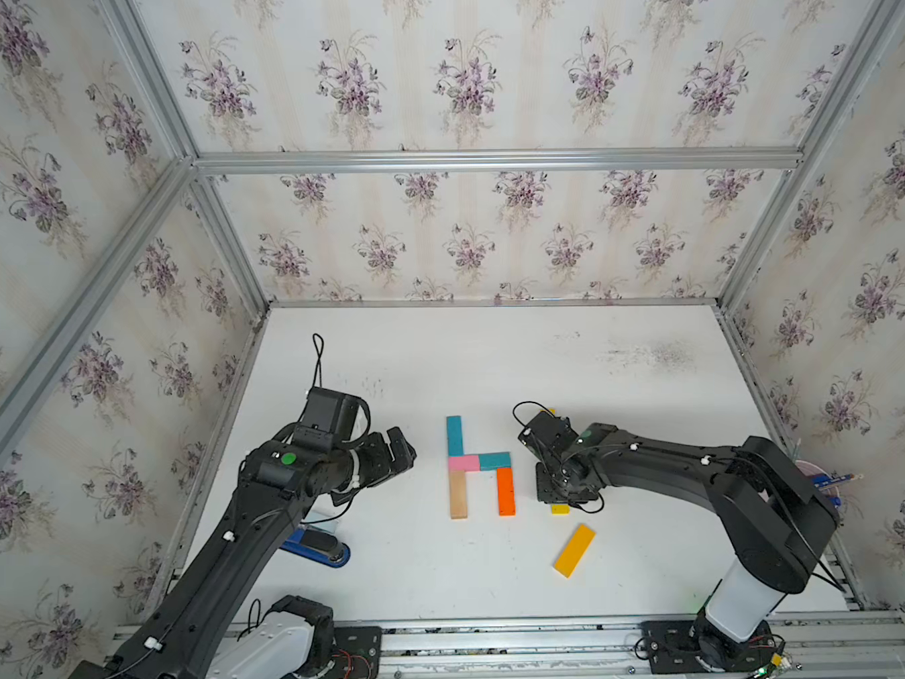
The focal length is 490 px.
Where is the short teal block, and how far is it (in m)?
(489, 461), 0.942 m
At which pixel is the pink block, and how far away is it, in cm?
(466, 463), 94.2 cm
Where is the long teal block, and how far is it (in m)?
(455, 447), 0.969 m
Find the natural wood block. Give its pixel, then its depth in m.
(457, 485), 0.916 m
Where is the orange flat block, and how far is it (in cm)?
(506, 506), 89.1 cm
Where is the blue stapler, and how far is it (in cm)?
(322, 548), 80.4 cm
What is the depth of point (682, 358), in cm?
112.4
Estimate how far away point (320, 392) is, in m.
0.600
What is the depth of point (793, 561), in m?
0.456
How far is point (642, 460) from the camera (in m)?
0.583
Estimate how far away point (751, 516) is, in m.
0.463
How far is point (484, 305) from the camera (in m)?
1.238
